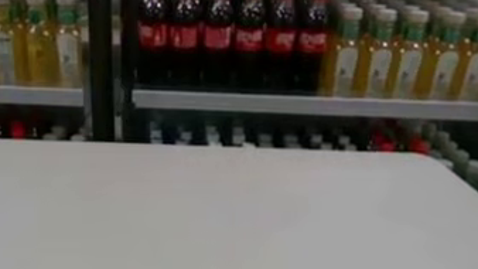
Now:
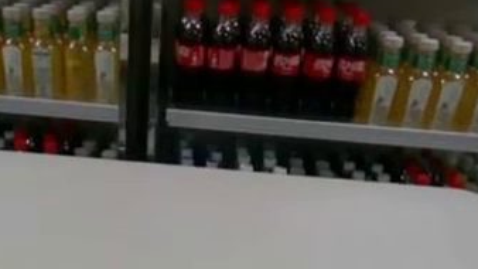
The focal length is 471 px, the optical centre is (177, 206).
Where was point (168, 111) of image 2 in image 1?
[134, 92]
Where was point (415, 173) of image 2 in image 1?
[380, 142]
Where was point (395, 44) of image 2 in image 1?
[354, 16]
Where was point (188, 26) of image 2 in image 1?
[149, 5]
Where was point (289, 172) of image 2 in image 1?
[258, 146]
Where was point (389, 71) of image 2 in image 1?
[350, 43]
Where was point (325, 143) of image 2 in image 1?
[292, 117]
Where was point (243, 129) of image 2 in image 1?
[210, 107]
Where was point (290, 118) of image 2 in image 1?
[255, 93]
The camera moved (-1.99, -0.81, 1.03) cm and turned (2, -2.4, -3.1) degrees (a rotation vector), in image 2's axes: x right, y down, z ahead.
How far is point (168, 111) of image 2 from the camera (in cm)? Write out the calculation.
Match in image 1: (134, 92)
Lens distortion: small
Without the rotation = (134, 92) rotated by (-2, 2.4, 3.1) degrees = (160, 108)
Shift in x = 160 - 168 = -8 px, too small to triangulate
Depth by eye ~ 103.6 cm
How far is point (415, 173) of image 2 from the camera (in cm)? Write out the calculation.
Match in image 1: (380, 142)
Lens distortion: small
Without the rotation = (380, 142) rotated by (-2, 2.4, 3.1) degrees = (406, 169)
Shift in x = 406 - 415 = -9 px, too small to triangulate
Depth by eye ~ 113.1 cm
